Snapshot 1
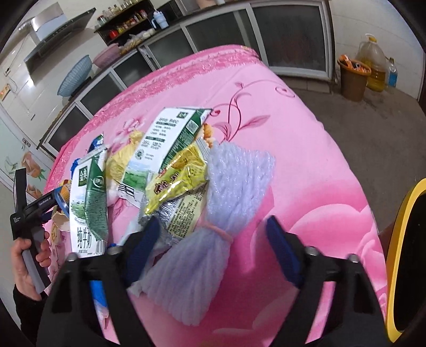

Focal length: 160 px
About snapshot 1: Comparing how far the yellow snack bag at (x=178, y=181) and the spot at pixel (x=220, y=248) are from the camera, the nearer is the spot at pixel (x=220, y=248).
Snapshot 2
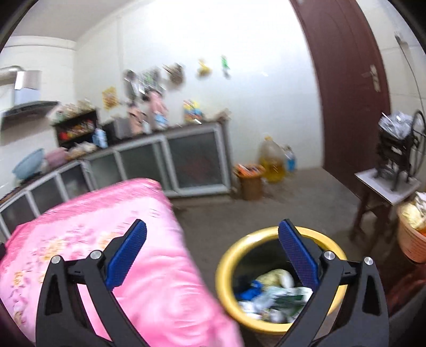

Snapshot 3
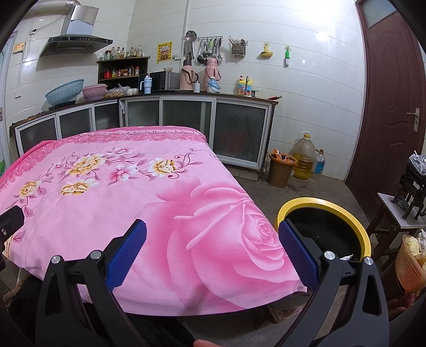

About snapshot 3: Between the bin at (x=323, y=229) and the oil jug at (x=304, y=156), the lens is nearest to the bin.
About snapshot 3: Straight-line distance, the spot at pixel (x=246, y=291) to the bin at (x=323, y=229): 0.390m.
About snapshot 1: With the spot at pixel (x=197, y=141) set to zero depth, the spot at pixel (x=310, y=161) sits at -0.030m.
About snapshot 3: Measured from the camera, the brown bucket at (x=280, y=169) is 1.376m away.
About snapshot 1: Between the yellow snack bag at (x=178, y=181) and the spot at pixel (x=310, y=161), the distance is 0.131m.
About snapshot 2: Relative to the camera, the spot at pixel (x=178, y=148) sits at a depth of 1.380m.
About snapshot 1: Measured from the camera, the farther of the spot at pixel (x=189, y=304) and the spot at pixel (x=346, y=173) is the spot at pixel (x=346, y=173).
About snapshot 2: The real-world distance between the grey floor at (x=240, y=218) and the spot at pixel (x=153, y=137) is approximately 0.998m.
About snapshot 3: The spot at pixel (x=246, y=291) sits 0.150m from the camera.
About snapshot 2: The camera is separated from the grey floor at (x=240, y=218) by 1.245m.
